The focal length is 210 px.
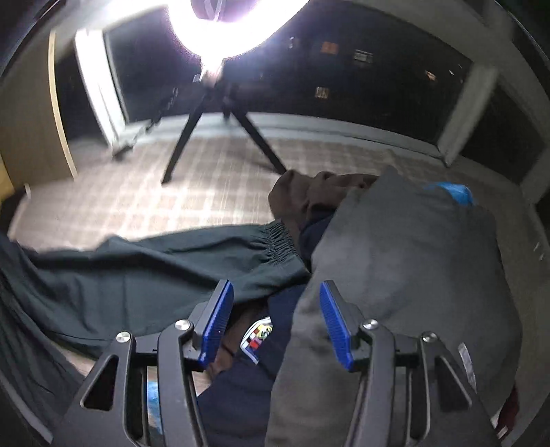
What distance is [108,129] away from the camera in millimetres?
360

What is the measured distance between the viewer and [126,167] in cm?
32.7

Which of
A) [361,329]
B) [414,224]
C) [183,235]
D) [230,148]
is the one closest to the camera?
[361,329]

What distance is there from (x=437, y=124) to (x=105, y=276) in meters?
0.692

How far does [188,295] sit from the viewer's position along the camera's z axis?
20.8 centimetres

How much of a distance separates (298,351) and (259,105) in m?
0.434

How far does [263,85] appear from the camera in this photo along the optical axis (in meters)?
0.353

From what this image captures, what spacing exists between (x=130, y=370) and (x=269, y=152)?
309mm

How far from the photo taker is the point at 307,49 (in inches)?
11.09

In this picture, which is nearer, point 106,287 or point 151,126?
point 106,287

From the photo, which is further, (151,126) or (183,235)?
(151,126)

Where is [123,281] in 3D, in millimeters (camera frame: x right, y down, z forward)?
(-187, 63, 207)

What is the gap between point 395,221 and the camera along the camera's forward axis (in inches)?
6.45

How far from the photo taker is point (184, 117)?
0.398 metres

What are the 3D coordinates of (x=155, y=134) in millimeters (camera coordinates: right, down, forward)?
(-262, -207, 376)

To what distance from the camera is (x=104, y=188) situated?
0.298m

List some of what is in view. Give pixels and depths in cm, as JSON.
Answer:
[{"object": "elastic cuff", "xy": [278, 242], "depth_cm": 24.2}, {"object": "grey sweatshirt", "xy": [405, 275], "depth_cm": 12.8}, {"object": "brown garment", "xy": [308, 192], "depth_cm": 25.7}, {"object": "badge", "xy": [258, 339], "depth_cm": 15.8}, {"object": "tripod", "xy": [190, 125], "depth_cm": 27.7}]
